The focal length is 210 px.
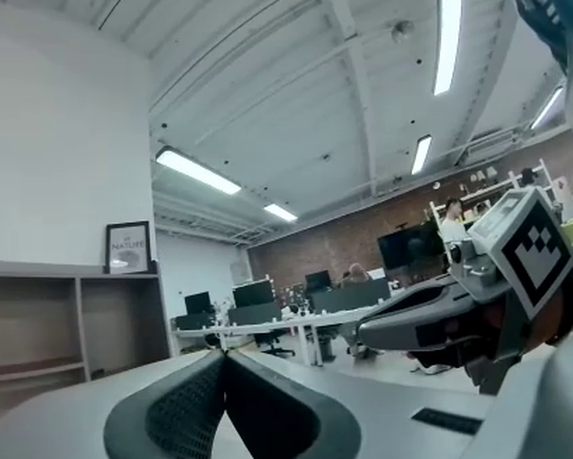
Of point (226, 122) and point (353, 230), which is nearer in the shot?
point (226, 122)

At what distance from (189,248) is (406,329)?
4.734 m

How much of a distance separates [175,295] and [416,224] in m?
5.580

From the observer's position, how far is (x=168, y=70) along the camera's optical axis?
135.3 centimetres

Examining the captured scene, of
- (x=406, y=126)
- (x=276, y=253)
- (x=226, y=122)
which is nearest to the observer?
(x=226, y=122)

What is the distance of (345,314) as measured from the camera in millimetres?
2246

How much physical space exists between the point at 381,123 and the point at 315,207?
2.713 meters

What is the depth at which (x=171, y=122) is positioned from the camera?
1.829 meters

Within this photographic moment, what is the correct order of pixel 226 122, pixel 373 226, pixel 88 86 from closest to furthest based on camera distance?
pixel 88 86
pixel 226 122
pixel 373 226

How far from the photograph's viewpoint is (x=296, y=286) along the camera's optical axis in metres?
2.871

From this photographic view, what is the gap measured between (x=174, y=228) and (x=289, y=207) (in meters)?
2.630

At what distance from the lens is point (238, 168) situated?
304.7 centimetres

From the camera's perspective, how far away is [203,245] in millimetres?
4757

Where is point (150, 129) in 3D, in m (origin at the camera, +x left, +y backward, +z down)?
(1.316, -1.774, -1.076)

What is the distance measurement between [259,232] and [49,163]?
502.9cm

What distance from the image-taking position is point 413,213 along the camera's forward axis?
5.051m

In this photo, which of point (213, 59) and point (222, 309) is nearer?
point (213, 59)

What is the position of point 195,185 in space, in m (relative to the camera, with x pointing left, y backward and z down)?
(1.342, -2.975, -0.698)

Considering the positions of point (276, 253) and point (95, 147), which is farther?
point (276, 253)

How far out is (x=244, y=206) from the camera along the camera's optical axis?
422.1 cm

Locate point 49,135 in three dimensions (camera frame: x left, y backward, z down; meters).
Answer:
(0.794, -0.422, -0.376)

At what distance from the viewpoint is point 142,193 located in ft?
2.499

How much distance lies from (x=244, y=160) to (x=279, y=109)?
2.959ft
